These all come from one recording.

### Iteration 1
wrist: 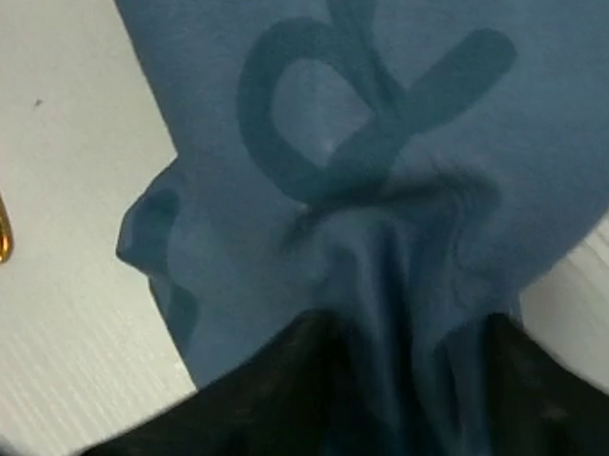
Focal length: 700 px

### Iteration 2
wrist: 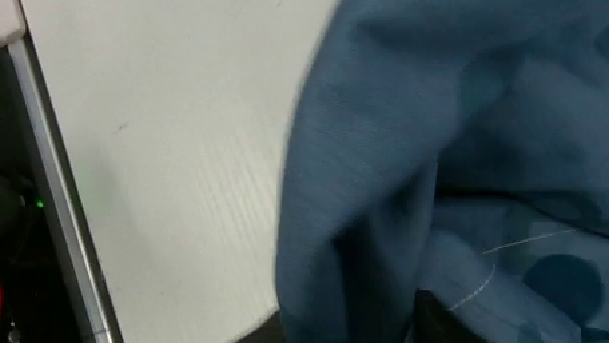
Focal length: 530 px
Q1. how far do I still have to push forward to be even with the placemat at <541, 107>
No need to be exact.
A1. 8 cm

